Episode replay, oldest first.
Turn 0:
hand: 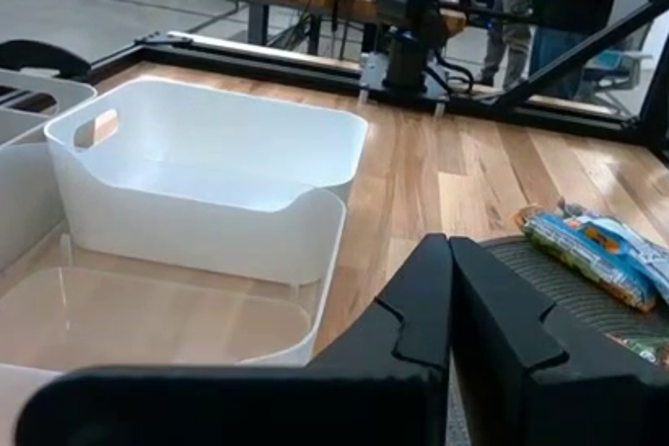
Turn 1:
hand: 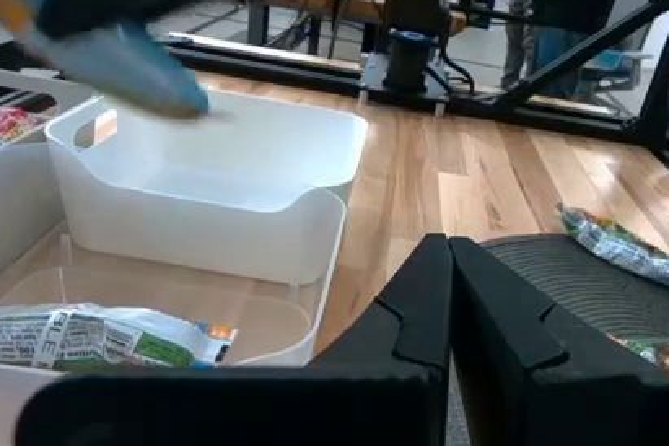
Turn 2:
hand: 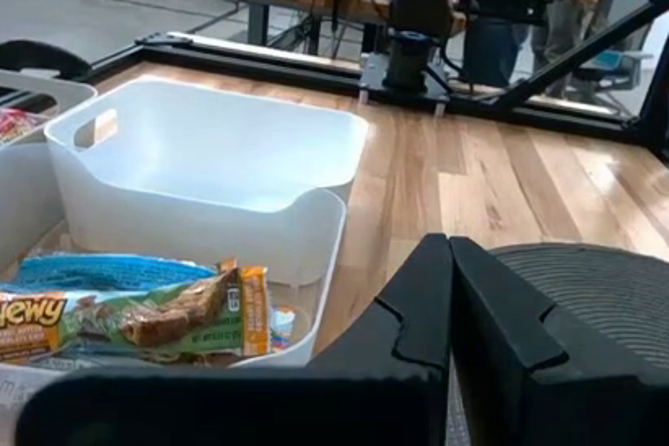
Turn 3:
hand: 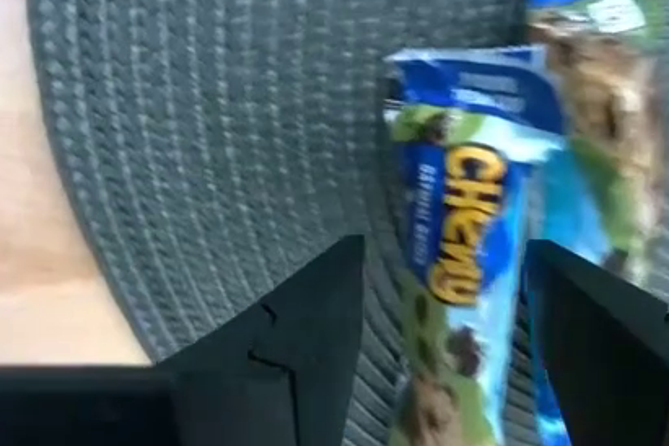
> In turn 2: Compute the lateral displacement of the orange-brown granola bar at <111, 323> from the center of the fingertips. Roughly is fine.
6 in left.
